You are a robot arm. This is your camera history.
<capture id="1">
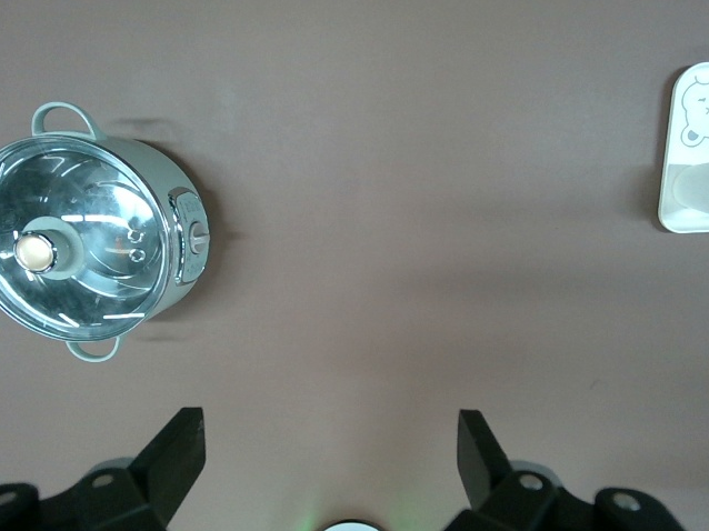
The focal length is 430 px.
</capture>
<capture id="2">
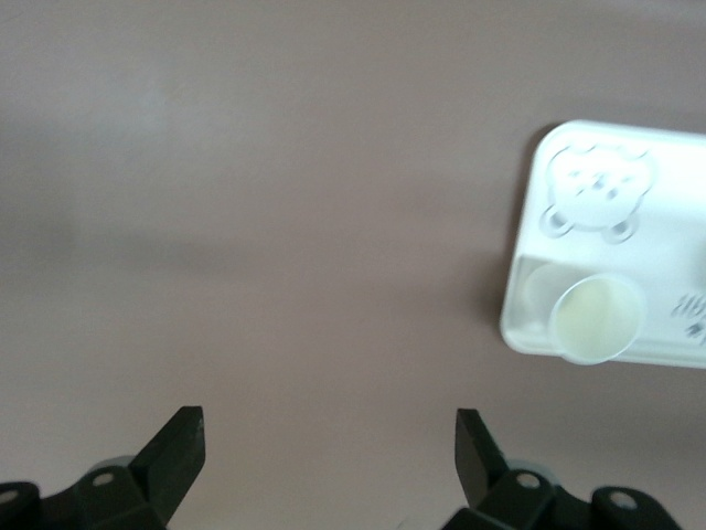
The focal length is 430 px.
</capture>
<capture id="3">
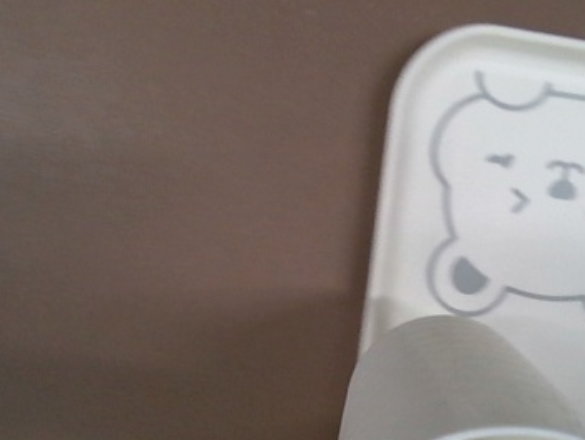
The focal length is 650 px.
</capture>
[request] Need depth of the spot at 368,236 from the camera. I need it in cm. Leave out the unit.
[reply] 24.2
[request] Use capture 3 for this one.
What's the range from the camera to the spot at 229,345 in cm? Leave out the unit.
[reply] 24.5
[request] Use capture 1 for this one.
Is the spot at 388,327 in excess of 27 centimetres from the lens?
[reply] Yes
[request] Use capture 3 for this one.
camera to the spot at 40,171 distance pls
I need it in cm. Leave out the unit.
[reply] 24.5
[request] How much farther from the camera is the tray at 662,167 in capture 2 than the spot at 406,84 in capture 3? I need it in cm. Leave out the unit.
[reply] 16.6
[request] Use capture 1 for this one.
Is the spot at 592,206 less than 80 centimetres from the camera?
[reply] Yes
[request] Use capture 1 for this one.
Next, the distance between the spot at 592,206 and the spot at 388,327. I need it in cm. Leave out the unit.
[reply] 33.9
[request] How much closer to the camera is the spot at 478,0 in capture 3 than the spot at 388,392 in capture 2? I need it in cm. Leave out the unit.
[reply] 21.0
